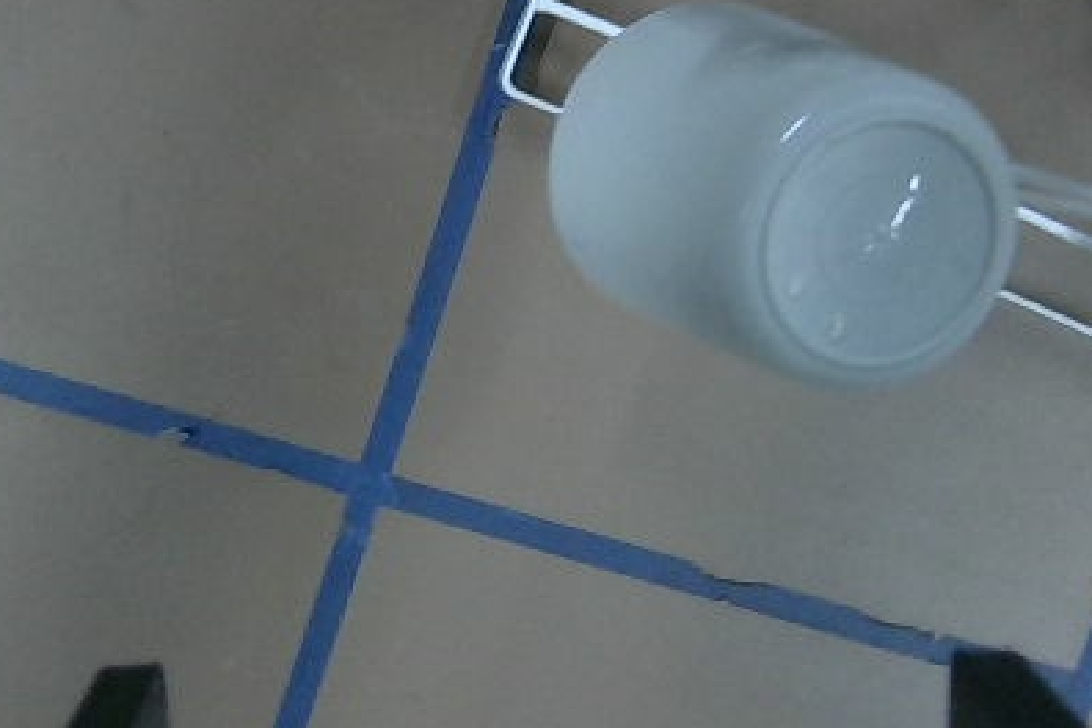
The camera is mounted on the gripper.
- Is the pale grey-white IKEA cup at (776,194)'s width under 0.94 in?
- Nope.
- depth from camera for the pale grey-white IKEA cup at (776,194)
- Approx. 8.5 in.
